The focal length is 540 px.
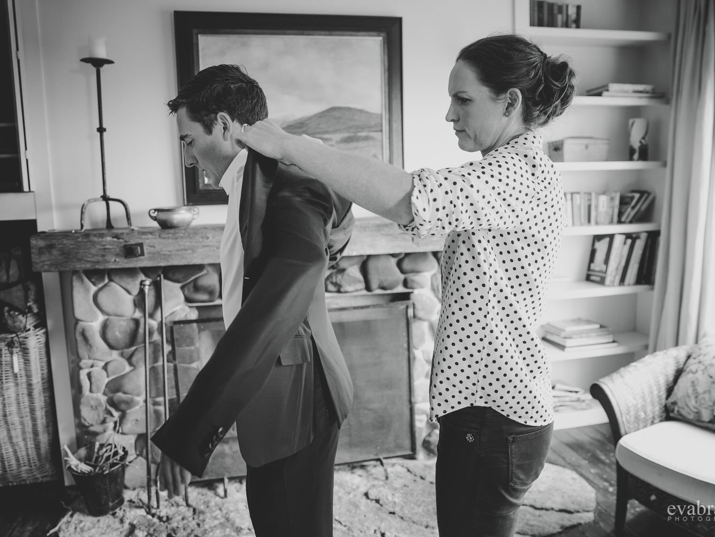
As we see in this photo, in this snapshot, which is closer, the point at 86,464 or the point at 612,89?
the point at 86,464

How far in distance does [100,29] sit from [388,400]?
227cm

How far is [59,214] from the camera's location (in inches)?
104

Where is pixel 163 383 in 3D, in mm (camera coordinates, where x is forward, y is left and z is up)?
(2633, 929, -549)

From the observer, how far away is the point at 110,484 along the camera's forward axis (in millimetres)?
2459

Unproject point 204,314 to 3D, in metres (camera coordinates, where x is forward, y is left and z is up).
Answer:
(2.68, 0.75, -0.22)

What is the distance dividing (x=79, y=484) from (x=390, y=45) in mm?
2552

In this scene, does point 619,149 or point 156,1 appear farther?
point 619,149

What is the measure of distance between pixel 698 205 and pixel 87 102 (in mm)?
3042

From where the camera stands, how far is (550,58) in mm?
1025

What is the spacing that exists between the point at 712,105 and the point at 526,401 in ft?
7.89

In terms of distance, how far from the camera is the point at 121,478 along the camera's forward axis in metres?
2.51

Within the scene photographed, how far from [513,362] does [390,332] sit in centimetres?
176

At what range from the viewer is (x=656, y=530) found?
85.3 inches

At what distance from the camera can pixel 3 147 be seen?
2517mm

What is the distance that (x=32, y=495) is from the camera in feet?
8.69

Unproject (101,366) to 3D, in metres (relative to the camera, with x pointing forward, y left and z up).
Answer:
(2.63, 1.22, -0.47)

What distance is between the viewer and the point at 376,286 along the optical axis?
108 inches

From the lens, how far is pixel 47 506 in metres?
2.55

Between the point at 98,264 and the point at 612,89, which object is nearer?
the point at 98,264

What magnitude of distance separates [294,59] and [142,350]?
1.61m
